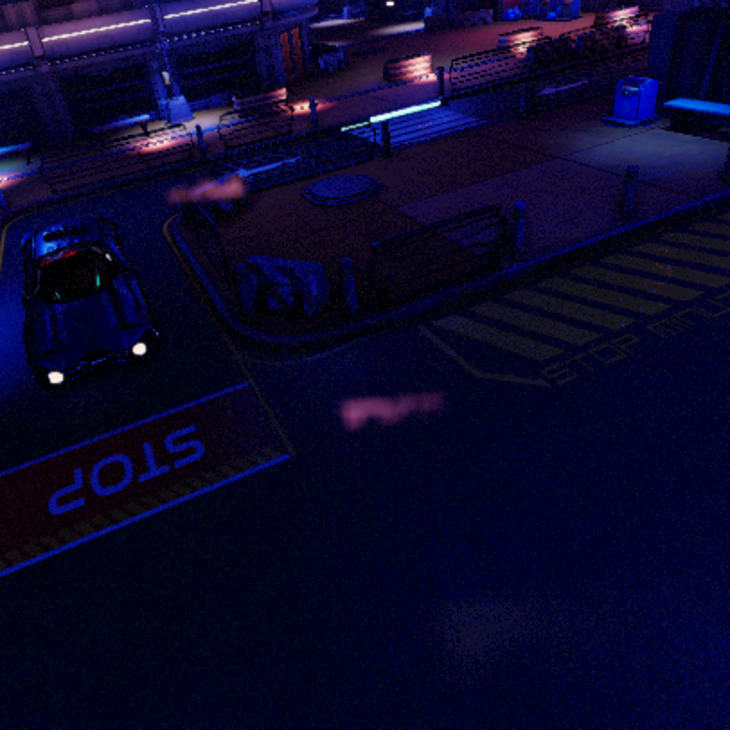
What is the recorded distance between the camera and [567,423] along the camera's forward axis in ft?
26.7

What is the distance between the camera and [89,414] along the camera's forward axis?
880 centimetres

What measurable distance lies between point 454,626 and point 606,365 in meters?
4.65

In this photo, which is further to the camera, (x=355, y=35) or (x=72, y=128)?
(x=355, y=35)

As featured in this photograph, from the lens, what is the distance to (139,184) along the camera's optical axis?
17.7 m

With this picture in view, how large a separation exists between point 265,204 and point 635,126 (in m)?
10.8

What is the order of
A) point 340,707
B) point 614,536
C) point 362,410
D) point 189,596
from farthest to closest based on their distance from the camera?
point 362,410 > point 614,536 > point 189,596 > point 340,707

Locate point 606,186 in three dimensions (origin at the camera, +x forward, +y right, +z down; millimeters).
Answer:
(13653, 5455, -4210)

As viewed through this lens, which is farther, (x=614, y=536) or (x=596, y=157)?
(x=596, y=157)

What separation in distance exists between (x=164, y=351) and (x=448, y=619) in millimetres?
6409

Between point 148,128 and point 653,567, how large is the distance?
24.1 m

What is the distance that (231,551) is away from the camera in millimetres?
6828

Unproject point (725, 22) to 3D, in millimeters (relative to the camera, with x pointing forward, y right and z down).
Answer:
(14915, 9054, -8793)

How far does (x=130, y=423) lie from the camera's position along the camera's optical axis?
28.2ft

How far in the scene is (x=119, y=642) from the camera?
6044 millimetres

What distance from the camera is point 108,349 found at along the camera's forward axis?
28.5 feet

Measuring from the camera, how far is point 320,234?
42.3 feet

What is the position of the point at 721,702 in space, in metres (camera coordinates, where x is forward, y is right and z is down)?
(5.61, 2.83, 2.67)

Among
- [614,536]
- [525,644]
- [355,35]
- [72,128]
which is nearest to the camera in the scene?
[525,644]

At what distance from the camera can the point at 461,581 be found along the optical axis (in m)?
6.48

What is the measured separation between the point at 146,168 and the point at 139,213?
3553 mm

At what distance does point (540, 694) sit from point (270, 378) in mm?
5334

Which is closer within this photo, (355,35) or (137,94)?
(137,94)
